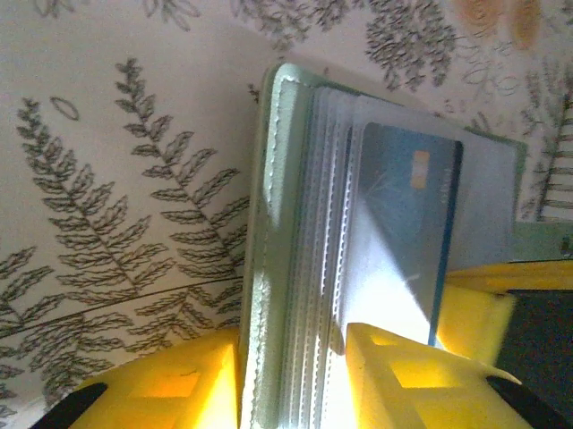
To reach the blue credit card at pixel (x=403, y=232), the hand has to go right.
Distance from the fingertips to the card holder at pixel (x=273, y=224): 0.03m.
For the fingertips to be even with the blue credit card at pixel (x=403, y=232), the arm must advance 0.03m.
